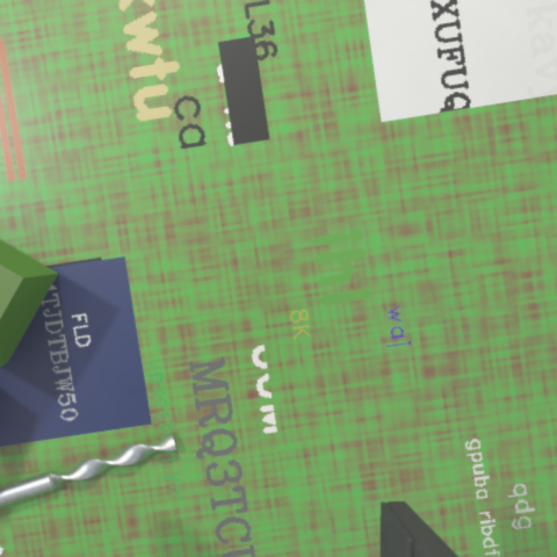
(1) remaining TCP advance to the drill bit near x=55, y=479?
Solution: 6.9 cm
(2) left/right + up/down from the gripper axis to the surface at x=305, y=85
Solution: Right 4.4 cm and up 12.6 cm
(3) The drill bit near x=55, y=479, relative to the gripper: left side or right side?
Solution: Left
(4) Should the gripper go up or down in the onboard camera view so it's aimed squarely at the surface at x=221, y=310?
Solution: Up
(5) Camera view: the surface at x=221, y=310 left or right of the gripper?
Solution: Right
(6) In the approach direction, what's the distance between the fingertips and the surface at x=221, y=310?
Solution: 7.2 cm
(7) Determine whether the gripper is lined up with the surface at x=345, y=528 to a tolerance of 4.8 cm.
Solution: No
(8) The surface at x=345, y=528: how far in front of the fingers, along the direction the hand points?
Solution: 7.1 cm
